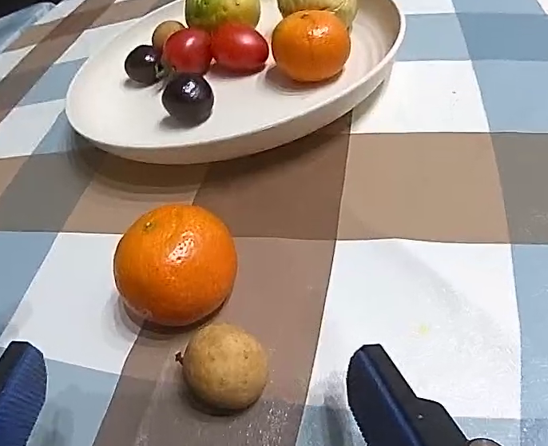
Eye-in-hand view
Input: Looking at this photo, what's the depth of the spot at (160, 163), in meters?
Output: Looks like 0.226 m.
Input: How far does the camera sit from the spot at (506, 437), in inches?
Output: The depth is 4.8 in.
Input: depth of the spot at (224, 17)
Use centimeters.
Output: The depth is 28.0 cm.
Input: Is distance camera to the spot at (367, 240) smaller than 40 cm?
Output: yes
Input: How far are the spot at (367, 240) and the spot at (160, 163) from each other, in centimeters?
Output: roughly 10.4 cm
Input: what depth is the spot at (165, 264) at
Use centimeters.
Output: About 15.2 cm from the camera.
